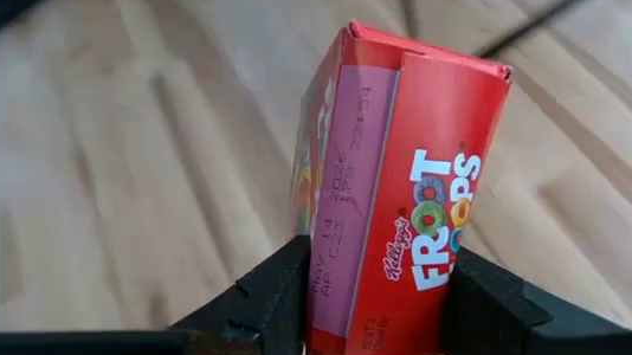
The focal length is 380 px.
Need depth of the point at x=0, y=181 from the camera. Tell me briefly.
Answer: Looks like 422 millimetres.
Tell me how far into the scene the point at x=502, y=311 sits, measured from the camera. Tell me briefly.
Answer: 63 millimetres, roughly.
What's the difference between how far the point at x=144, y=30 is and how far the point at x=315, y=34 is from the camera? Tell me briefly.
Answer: Looks like 75 millimetres.
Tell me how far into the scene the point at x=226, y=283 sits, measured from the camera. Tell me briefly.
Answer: I'd estimate 303 millimetres.
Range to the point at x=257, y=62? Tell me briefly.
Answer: 366 millimetres from the camera.
